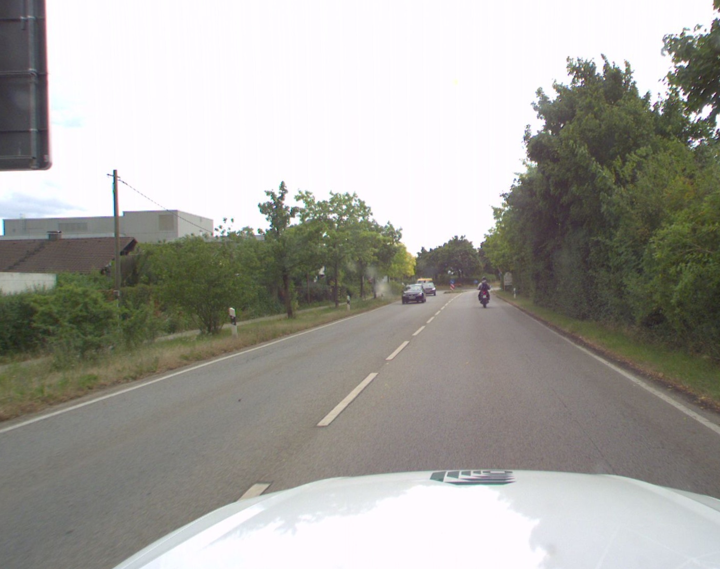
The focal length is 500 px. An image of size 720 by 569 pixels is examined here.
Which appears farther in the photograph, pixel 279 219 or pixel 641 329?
pixel 279 219

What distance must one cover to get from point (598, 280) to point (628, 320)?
2649 mm

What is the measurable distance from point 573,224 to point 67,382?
14.5 m

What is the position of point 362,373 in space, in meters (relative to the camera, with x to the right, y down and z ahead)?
(0.12, 1.47, 8.60)

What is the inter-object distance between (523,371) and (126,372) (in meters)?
7.09

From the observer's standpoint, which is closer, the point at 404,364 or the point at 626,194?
the point at 404,364

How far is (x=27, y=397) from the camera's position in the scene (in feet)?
27.2

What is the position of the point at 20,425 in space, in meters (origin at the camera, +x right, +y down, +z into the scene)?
(-3.97, 1.68, 7.16)

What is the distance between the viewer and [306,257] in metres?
24.2

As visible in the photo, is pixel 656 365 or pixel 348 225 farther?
pixel 348 225

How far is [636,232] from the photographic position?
1020 centimetres

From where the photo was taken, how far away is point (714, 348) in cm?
758

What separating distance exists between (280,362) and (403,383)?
3.94 m

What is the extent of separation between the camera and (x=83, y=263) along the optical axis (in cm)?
4842

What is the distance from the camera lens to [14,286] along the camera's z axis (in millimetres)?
18076

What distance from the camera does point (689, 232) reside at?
741cm

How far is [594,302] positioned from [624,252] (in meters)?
4.00

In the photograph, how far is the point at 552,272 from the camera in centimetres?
1942

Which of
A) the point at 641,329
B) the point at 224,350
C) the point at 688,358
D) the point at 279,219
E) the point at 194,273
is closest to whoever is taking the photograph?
the point at 688,358

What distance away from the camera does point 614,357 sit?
9.00 meters

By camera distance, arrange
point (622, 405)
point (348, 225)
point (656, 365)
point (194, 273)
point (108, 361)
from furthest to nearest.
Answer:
point (348, 225) > point (194, 273) > point (108, 361) > point (656, 365) > point (622, 405)

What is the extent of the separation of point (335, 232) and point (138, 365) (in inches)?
834

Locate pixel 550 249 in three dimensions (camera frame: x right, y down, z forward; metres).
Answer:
(7.81, -1.38, 19.41)
